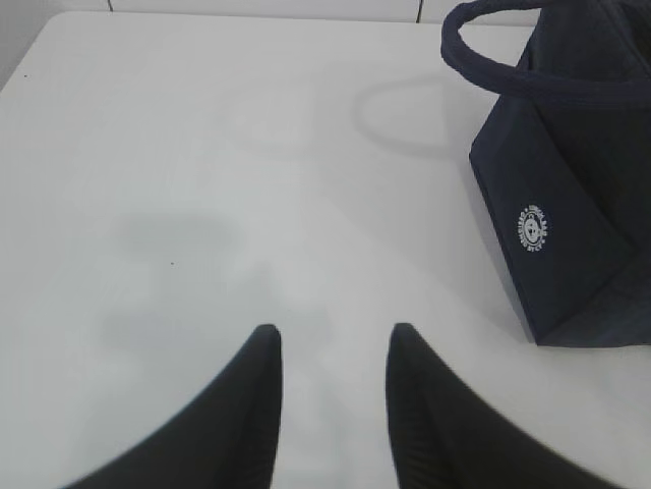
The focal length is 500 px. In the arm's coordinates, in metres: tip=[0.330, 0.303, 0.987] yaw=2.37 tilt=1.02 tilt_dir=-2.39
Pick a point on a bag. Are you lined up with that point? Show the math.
Bag: pixel (570, 203)
Where the gripper would land if lowered vertically: (308, 486)
Offset right in the picture ≈ 0.121 m
Offset up in the picture ≈ 0.111 m
Picture right, in the arm's axes = (cos(yaw), sin(yaw)) = (cos(2.37), sin(2.37)) = (-0.717, 0.697)
Picture up, in the arm's axes = (-sin(yaw), cos(yaw)) = (-0.697, -0.717)
Move = offset right × picture right + offset up × picture up = 0.121 × (-0.717, 0.697) + 0.111 × (-0.697, -0.717) = (-0.164, 0.005) m
Target = tip + move = (0.330, 0.303) + (-0.164, 0.005) = (0.166, 0.308) m
Length of the move = √((-0.164)² + 0.005²) = 0.164 m
Lined up (within 0.02 m)? 0.164 ≥ 0.02, so no
